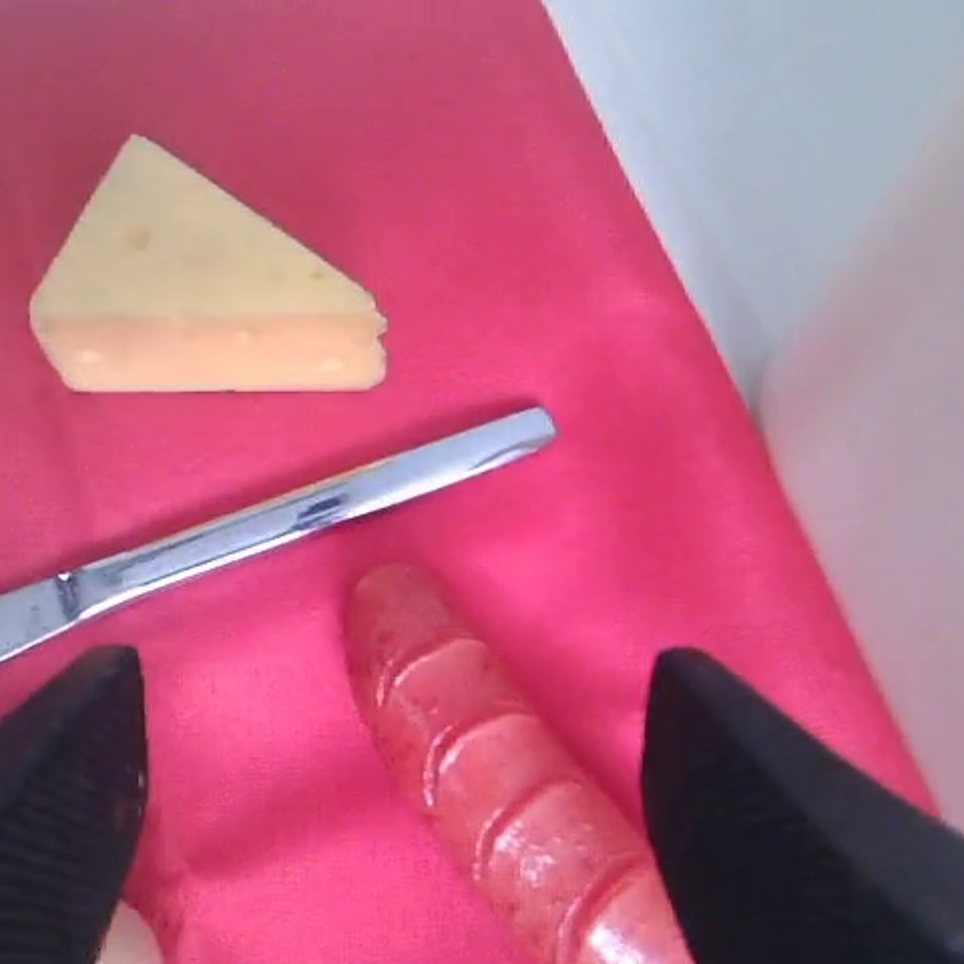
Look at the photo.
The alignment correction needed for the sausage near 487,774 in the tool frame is 0.6 inches to the right and 1.7 inches down.
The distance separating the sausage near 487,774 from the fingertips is 2.6 inches.
